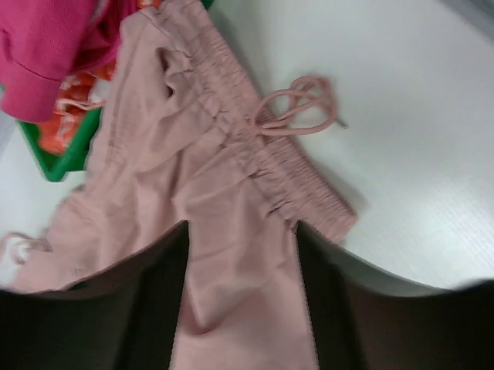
[request] How much does the wrist need to advance for the fingertips to be even with the looped drawstring at pixel (297, 112)? Write numbers in words.
[reply] twelve centimetres
[request] What is the lateral distance, with direction, from the gripper tips to the looped drawstring at pixel (297, 112)? Write numbers in words.
[reply] four centimetres to the right
